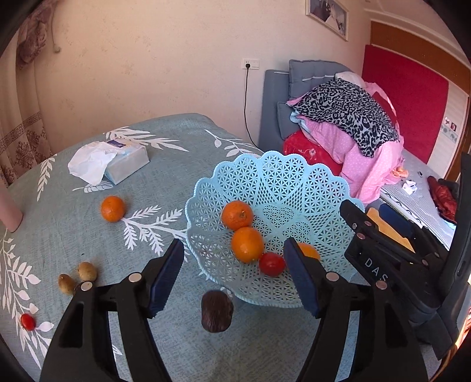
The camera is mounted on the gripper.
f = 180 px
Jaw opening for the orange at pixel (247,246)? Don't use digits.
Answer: four centimetres
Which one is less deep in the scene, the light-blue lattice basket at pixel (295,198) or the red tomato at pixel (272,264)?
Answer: the red tomato
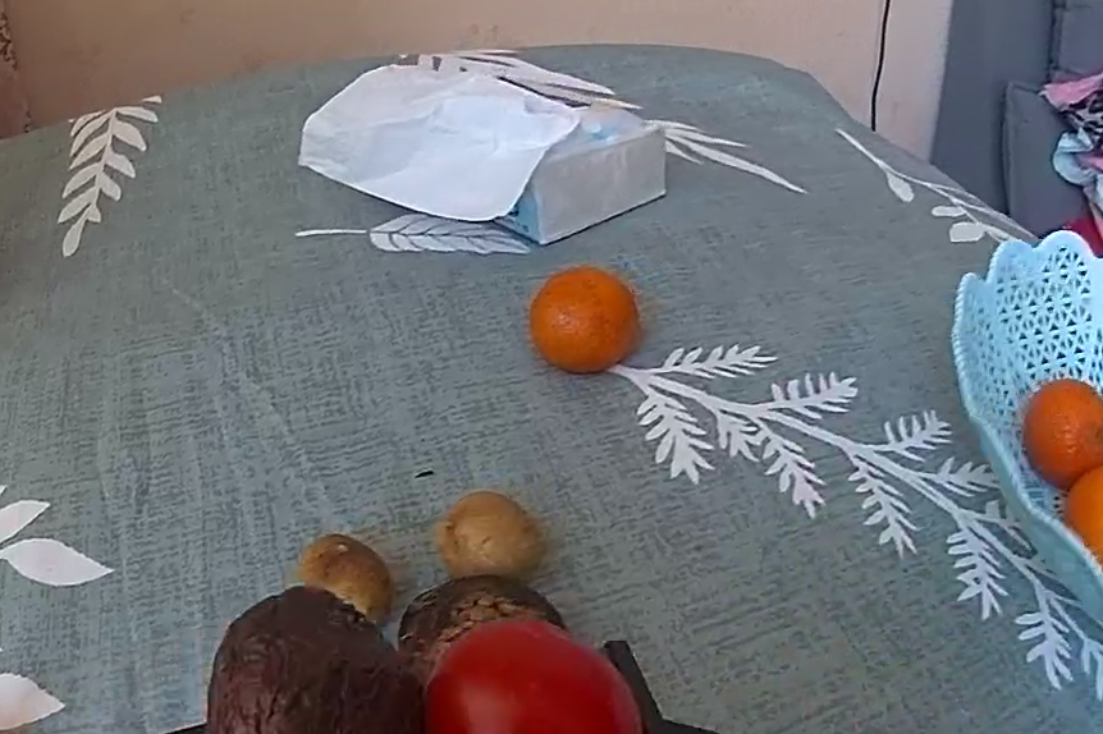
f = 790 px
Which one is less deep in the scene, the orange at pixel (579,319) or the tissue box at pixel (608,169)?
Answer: the orange
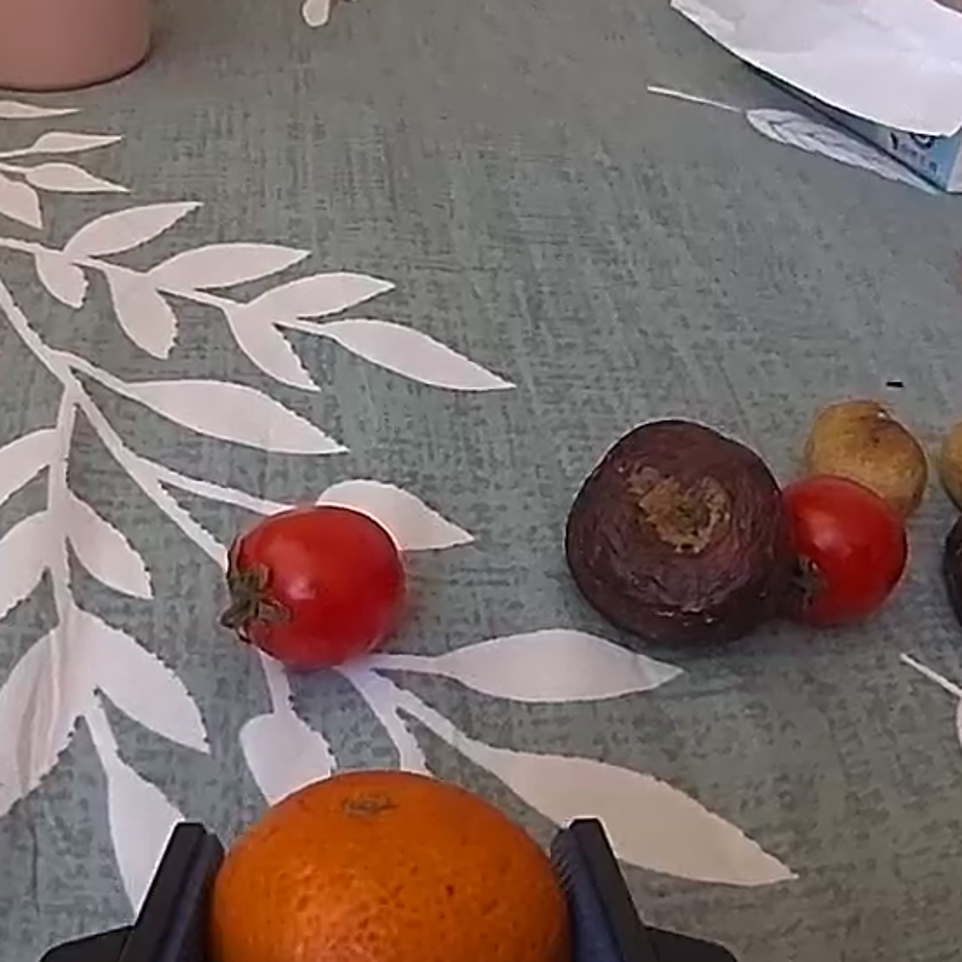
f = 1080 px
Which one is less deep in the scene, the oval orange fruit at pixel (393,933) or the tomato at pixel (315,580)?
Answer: the oval orange fruit
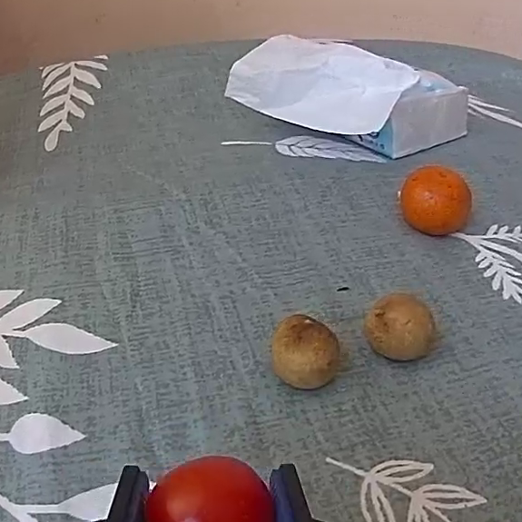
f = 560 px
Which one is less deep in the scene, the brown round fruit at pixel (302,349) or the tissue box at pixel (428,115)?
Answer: the brown round fruit
